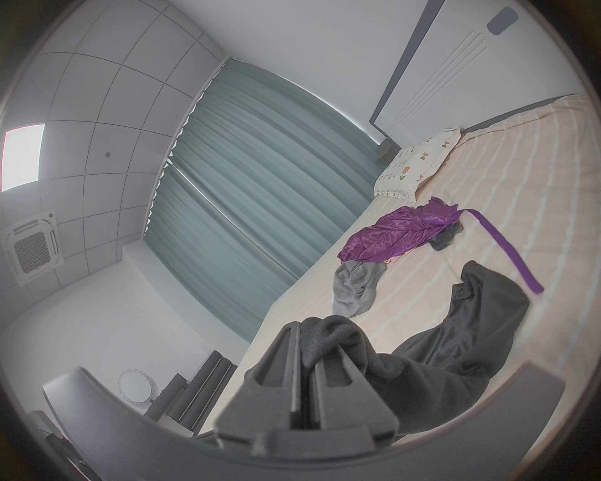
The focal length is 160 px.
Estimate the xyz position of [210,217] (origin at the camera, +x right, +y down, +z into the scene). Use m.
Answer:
(-1.154, -0.306, 1.924)

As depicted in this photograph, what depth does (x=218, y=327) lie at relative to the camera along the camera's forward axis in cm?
232.9

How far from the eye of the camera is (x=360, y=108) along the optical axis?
105.3 cm

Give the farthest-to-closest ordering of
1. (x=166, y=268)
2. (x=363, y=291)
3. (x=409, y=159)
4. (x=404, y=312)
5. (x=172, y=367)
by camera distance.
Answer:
1. (x=166, y=268)
2. (x=172, y=367)
3. (x=409, y=159)
4. (x=363, y=291)
5. (x=404, y=312)

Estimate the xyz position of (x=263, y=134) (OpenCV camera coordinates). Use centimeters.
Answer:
(-39.3, -114.7, 154.7)

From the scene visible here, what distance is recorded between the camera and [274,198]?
1717 mm

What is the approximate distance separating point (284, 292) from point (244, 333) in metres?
1.203

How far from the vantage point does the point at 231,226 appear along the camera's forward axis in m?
1.900

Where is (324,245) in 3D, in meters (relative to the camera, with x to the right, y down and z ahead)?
(0.264, 0.045, 1.762)

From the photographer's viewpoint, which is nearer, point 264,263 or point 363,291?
point 363,291

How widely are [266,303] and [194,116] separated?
8.990ft

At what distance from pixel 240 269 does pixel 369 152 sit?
202.6cm

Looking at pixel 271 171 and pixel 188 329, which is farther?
pixel 188 329

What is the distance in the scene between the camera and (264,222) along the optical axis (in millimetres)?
1812

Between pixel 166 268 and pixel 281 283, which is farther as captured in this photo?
pixel 166 268

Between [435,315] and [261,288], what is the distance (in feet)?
6.685

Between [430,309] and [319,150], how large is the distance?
5.354 ft

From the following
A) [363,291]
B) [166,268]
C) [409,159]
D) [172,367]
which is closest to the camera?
[363,291]

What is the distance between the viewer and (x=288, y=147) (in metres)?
1.546

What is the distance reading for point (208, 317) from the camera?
2328 mm

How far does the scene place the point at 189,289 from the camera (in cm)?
237.6

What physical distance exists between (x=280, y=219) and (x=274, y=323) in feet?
3.549

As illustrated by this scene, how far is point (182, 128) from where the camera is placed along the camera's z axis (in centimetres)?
166.6
